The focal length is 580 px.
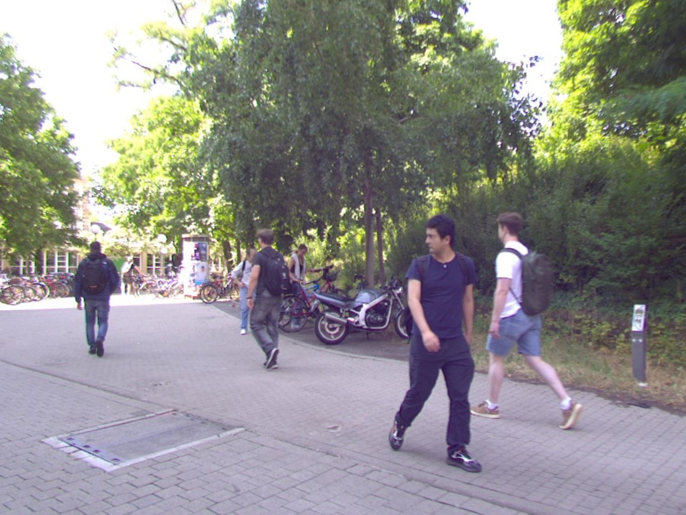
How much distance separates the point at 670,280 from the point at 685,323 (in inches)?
41.5

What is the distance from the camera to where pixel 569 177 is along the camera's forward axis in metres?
9.54

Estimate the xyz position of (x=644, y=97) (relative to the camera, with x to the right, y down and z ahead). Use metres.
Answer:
(3.05, -1.57, 5.67)

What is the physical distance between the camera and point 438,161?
385 inches

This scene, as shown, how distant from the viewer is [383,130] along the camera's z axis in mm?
9938

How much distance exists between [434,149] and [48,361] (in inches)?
311

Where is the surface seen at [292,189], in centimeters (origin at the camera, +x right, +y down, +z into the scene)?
(-98, -129, 1139)

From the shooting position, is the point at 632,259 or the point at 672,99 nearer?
the point at 672,99

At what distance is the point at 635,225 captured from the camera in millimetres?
8619

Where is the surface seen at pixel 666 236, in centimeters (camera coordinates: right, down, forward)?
(427, -27, 742)

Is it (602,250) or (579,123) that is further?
(579,123)

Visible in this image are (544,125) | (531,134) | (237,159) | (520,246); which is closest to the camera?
(520,246)

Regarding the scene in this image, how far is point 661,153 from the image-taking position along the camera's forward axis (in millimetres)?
10136

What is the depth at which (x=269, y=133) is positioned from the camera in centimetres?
1187

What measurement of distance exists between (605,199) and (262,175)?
238 inches

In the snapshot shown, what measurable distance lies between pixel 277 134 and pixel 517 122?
4.56 m

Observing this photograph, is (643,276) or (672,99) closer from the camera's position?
(672,99)

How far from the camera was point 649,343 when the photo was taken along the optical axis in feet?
24.0

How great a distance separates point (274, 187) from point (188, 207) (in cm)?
1545

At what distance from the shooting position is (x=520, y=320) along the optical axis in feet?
16.1

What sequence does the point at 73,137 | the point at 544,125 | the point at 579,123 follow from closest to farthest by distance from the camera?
the point at 544,125 → the point at 579,123 → the point at 73,137

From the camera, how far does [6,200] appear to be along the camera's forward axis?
100 feet

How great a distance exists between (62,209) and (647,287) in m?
48.6
